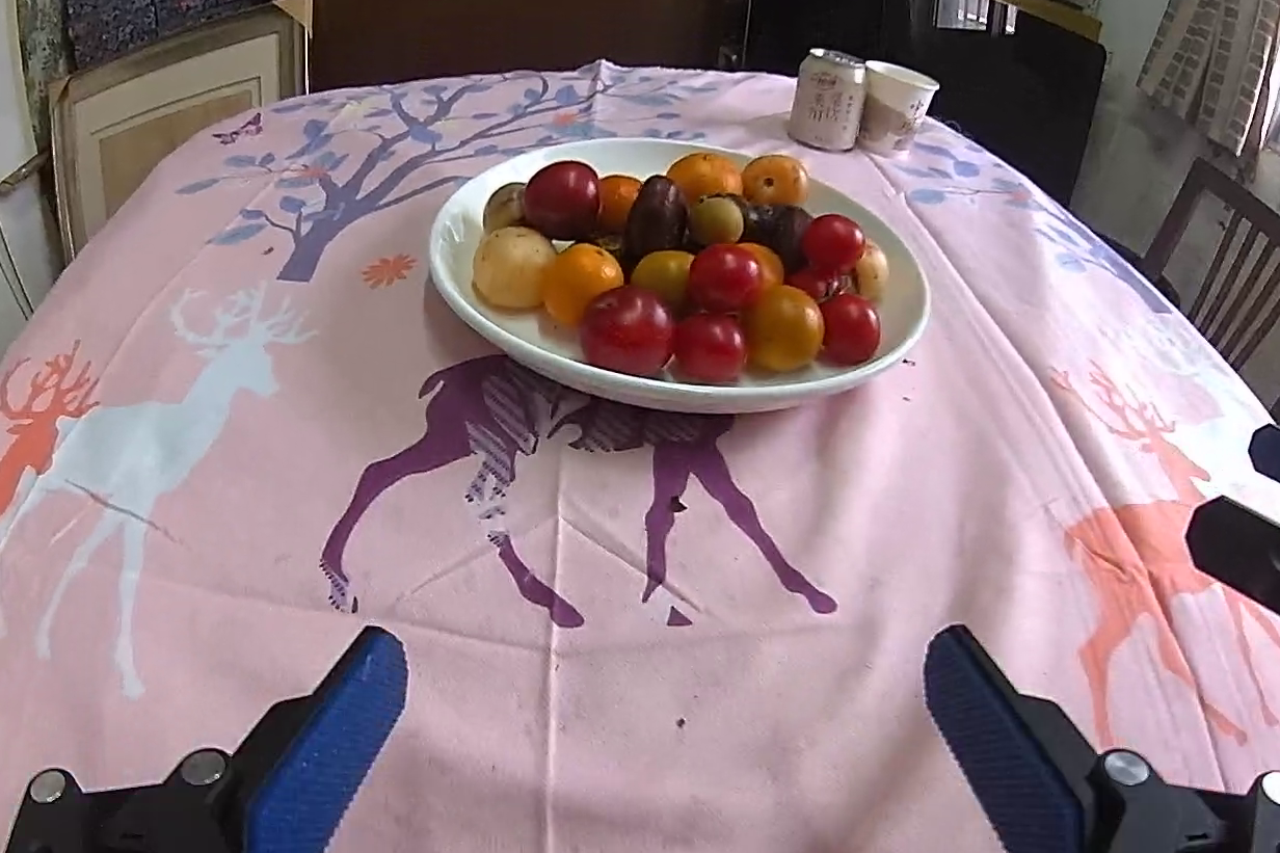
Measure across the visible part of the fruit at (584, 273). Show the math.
Actual size: about 3.7 cm
Edges: (546, 310), (607, 253)
Size in pixels = sqrt((607 - 546)^2 + (310 - 253)^2) = 83 px
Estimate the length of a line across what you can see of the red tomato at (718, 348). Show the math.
Actual size: about 3.0 cm
Edges: (673, 348), (746, 348)
Size in pixels = 746 - 673 = 73 px
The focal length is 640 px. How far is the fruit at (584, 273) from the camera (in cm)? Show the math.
Depth = focal length * actual size / size in pixels = 640 * 3.7 / 83 = 28.5 cm
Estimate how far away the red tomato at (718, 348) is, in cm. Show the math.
Depth = focal length * actual size / size in pixels = 640 * 3.0 / 73 = 26.3 cm
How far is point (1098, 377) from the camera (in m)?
0.323
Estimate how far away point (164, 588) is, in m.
0.176
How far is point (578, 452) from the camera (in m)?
0.248
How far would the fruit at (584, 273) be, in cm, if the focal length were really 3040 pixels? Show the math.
Depth = focal length * actual size / size in pixels = 3040 * 3.7 / 83 = 135.5 cm
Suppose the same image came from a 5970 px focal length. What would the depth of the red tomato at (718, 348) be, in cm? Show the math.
Depth = focal length * actual size / size in pixels = 5970 * 3.0 / 73 = 245.3 cm
